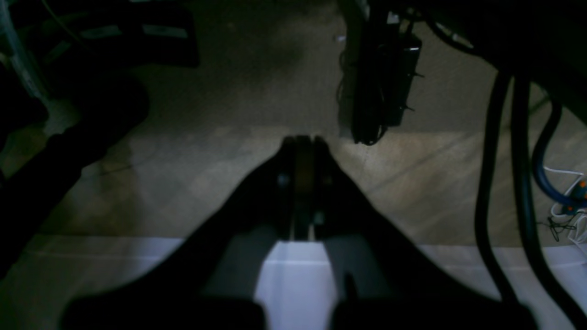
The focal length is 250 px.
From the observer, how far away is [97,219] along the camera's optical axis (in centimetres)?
95.9

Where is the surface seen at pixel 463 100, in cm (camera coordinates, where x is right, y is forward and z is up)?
(40.7, 61.0, 16.6)

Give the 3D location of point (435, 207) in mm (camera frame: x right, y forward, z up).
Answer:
(472, 853, -137)

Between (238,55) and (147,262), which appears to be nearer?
(238,55)

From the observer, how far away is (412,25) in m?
0.498

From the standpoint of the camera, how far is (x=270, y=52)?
55.5 cm

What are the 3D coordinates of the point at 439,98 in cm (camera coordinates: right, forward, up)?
(34.6, 61.0, 16.9)

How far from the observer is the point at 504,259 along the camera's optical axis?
92.8 cm

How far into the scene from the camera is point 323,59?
558mm

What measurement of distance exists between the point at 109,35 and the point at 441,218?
109.7 centimetres

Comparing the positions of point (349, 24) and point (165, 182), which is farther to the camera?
point (165, 182)

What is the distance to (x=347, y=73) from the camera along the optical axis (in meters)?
0.575

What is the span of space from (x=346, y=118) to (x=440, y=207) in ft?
1.615

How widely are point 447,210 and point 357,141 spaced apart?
0.473 m

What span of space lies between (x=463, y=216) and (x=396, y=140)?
446 mm

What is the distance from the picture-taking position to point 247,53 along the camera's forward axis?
558mm

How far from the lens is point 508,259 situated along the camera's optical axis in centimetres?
92.7

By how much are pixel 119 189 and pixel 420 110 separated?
3.201ft

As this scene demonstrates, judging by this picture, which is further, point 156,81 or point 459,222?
point 459,222

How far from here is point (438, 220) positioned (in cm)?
89.5

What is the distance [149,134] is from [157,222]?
42.0 cm
